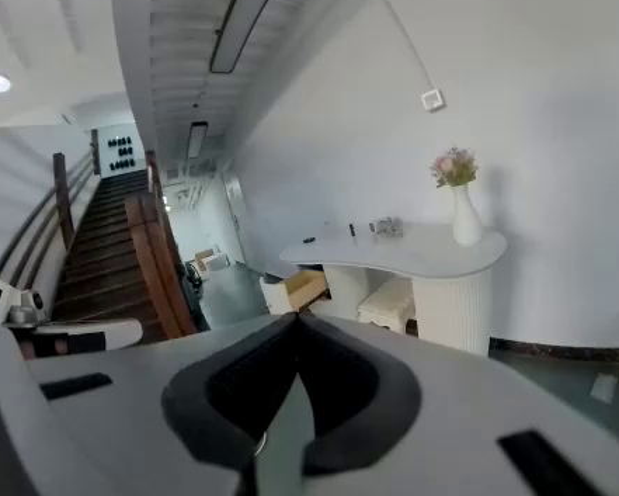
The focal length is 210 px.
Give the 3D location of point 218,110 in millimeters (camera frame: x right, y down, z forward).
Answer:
(-1235, -1817, 2323)

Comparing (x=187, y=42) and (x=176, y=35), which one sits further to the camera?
(x=187, y=42)

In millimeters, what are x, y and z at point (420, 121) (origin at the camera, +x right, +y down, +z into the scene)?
(566, -607, 874)

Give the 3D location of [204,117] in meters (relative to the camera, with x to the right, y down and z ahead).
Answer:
(-1.469, -1.767, 2.381)

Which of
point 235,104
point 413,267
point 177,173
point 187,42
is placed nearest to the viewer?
point 413,267

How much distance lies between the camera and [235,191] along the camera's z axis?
3.559 meters

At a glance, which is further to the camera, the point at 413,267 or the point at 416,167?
the point at 416,167

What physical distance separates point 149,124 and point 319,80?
2077 mm

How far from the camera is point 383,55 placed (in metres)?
0.831

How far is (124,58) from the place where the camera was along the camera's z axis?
85.2 cm

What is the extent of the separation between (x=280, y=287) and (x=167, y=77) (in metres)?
2.207

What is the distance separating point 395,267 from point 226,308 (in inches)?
96.35

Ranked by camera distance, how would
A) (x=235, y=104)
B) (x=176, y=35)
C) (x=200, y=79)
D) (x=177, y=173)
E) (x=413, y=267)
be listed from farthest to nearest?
(x=177, y=173)
(x=235, y=104)
(x=200, y=79)
(x=176, y=35)
(x=413, y=267)

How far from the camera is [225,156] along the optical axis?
11.365 ft

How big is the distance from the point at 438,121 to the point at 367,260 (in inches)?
29.27

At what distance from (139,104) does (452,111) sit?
2.616 meters

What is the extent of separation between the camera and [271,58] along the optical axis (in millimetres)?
1524

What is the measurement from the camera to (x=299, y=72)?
1342 mm

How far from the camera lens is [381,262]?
754mm

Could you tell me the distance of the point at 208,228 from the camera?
5.186 m

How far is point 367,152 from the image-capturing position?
1.201 metres

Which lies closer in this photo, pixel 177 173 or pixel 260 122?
pixel 260 122

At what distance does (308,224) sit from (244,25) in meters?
1.670
